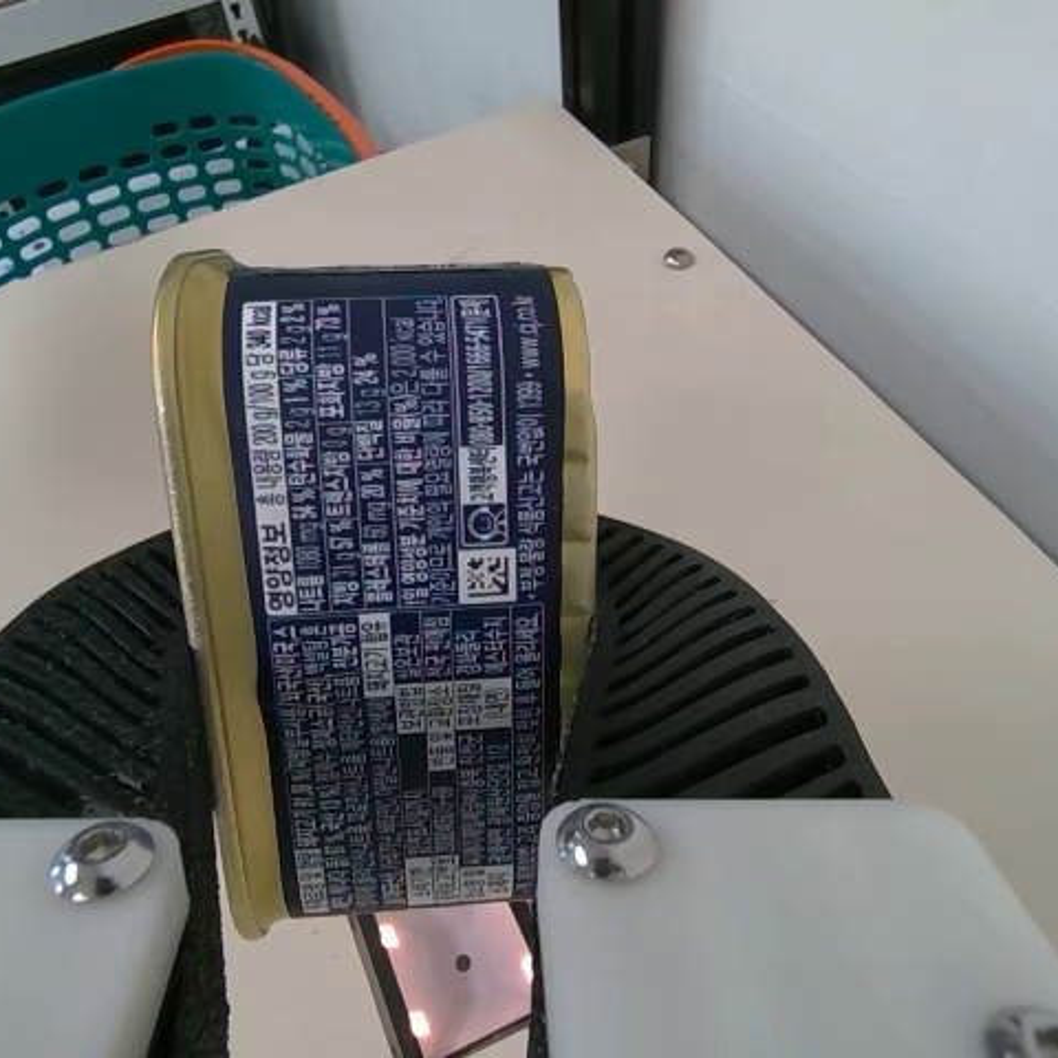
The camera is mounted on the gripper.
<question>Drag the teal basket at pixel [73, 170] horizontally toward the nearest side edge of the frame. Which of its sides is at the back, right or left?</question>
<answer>right</answer>
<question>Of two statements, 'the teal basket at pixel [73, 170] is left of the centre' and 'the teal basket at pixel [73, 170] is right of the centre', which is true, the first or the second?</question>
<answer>the first</answer>
